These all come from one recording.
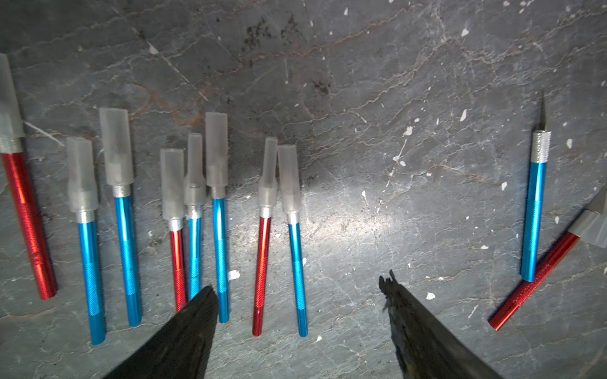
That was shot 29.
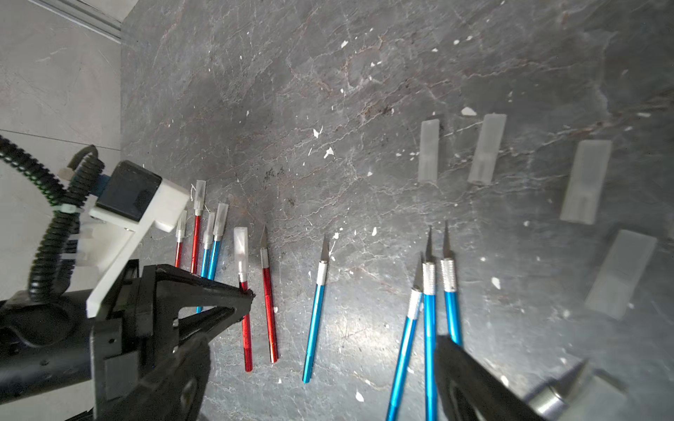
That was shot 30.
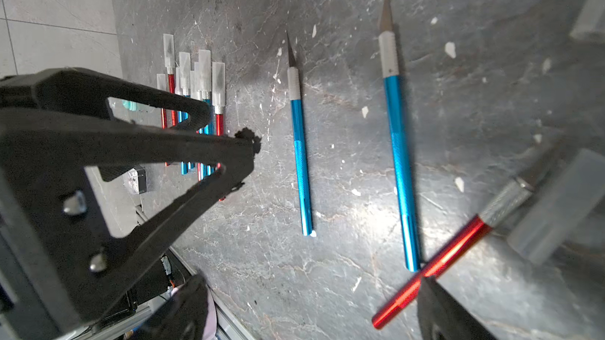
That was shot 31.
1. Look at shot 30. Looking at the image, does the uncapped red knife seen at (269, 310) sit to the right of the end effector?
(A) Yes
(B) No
(B) No
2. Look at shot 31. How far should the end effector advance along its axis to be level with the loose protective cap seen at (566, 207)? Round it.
1 centimeter
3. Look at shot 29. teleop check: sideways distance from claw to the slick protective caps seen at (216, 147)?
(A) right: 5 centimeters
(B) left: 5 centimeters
(B) left: 5 centimeters
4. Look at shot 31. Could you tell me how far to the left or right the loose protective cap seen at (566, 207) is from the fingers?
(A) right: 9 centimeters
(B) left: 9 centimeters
(A) right: 9 centimeters
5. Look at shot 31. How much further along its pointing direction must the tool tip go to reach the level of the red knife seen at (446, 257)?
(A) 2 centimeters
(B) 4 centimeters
(A) 2 centimeters
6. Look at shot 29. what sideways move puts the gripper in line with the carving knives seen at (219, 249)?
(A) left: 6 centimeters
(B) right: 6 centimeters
(A) left: 6 centimeters
